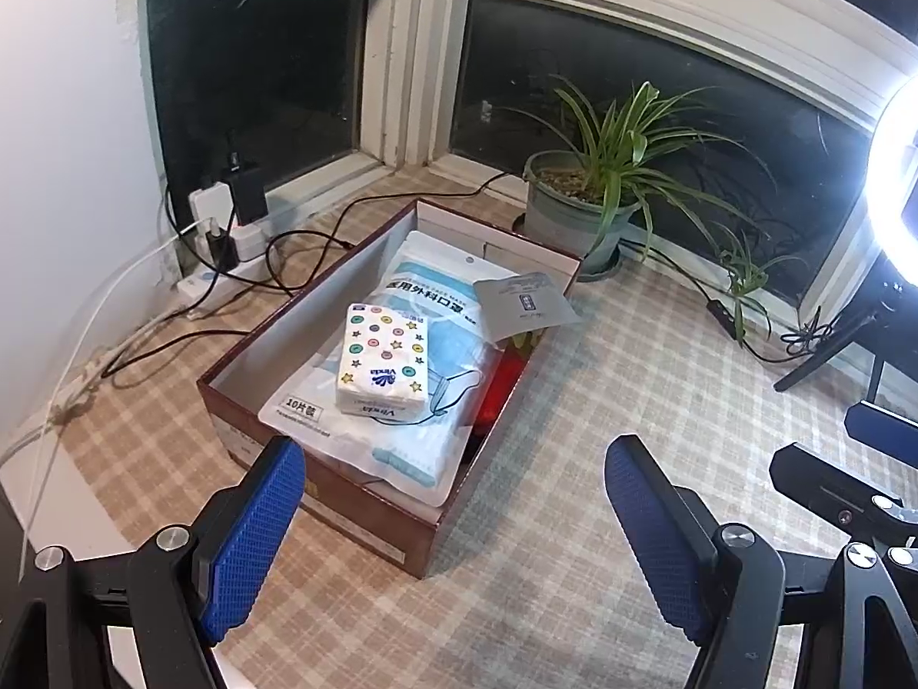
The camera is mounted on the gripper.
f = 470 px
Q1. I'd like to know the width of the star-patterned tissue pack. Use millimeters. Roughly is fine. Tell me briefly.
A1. Approximately 53mm.

